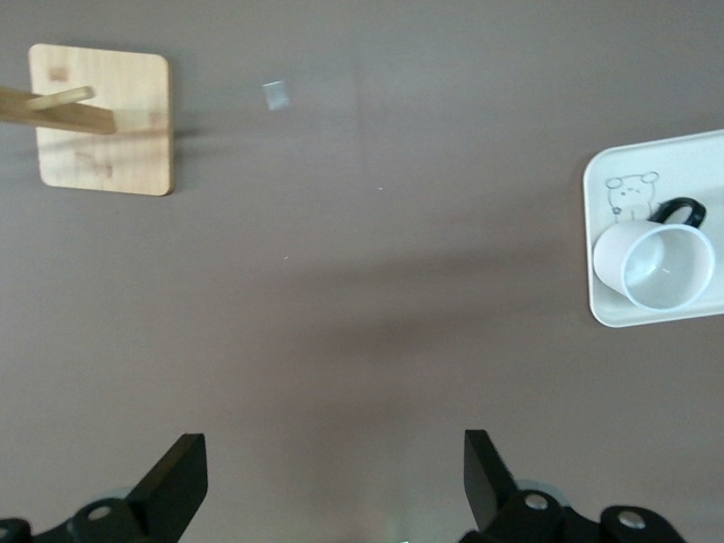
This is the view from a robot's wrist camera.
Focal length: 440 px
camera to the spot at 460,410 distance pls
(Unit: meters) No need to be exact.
0.59 m

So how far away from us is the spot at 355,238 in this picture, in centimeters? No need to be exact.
54 cm

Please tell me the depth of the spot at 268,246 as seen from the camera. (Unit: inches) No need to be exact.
22 in

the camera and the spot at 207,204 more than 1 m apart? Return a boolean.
false

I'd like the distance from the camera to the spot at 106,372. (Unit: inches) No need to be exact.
23 in

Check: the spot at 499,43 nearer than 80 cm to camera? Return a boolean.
true

